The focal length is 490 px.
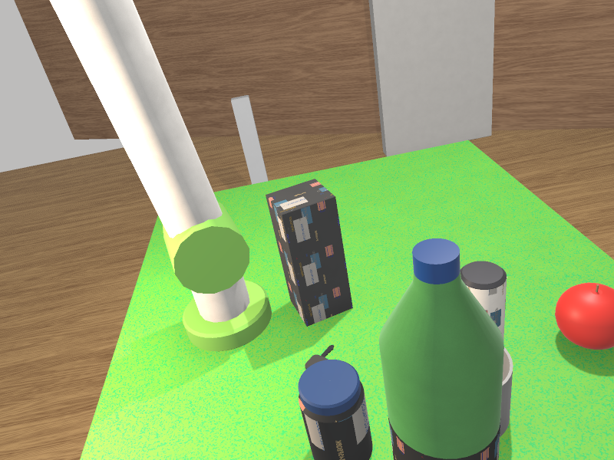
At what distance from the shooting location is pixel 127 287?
265.1 centimetres

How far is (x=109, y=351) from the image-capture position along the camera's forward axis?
222.3cm

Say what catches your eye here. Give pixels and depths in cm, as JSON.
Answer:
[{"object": "jar", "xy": [335, 412], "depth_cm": 47.2}, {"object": "bottle", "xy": [441, 364], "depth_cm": 32.0}, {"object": "box", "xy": [311, 250], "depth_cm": 68.0}]

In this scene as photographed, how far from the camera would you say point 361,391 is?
0.499 metres

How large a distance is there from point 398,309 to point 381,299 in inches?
16.72

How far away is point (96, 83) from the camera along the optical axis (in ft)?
1.790

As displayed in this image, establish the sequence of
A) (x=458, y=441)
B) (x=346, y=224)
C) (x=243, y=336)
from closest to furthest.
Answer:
(x=458, y=441)
(x=243, y=336)
(x=346, y=224)

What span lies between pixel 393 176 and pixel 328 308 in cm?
48.8

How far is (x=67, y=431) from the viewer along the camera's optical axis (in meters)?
1.865

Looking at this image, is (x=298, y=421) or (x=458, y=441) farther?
(x=298, y=421)

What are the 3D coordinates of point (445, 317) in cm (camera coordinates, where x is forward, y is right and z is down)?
(31.7, 9.0, 5.7)

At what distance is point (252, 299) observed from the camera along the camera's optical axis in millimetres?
762

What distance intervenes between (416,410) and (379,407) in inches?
10.43

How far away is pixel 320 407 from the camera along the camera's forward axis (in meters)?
0.471

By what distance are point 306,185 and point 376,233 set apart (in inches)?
10.77

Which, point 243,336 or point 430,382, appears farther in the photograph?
point 243,336

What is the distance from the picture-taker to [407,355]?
1.086 feet

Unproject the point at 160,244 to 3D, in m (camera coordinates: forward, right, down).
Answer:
(1.035, -0.310, 0.032)
